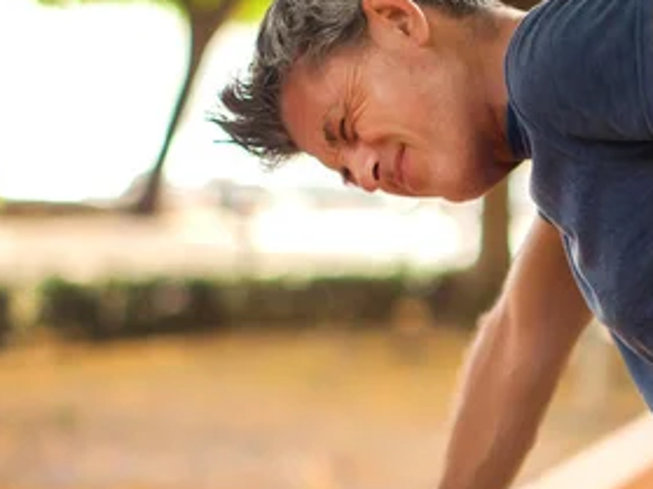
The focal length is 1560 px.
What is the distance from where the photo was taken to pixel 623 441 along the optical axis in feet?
10.4

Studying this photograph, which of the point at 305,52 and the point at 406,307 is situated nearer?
the point at 305,52

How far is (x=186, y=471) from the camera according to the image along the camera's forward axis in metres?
8.75

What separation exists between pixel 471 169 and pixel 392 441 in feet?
29.0

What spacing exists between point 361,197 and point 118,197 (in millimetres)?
5646

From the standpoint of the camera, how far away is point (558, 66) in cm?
136

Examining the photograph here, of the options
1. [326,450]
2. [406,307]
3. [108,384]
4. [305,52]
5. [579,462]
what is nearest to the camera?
[305,52]

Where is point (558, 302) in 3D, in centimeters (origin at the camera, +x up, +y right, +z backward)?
(-7, 28, -188)

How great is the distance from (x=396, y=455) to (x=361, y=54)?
8364mm

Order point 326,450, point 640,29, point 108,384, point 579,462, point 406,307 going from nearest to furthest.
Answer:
point 640,29, point 579,462, point 326,450, point 108,384, point 406,307

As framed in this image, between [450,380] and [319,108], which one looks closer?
[319,108]

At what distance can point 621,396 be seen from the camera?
500 inches

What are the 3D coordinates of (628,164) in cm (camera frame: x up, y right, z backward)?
(7, 28, -142)

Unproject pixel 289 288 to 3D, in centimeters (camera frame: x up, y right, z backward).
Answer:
(-47, -39, -1661)

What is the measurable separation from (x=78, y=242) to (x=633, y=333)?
74.2 ft

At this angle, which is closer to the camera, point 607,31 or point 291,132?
point 607,31

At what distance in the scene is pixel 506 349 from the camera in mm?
1905

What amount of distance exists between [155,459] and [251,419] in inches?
72.6

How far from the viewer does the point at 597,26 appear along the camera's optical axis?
4.38 ft

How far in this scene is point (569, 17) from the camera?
4.49 feet

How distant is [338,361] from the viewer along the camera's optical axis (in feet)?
47.1

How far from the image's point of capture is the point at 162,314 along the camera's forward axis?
50.0ft

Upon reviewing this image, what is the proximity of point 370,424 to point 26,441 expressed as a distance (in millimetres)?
2648
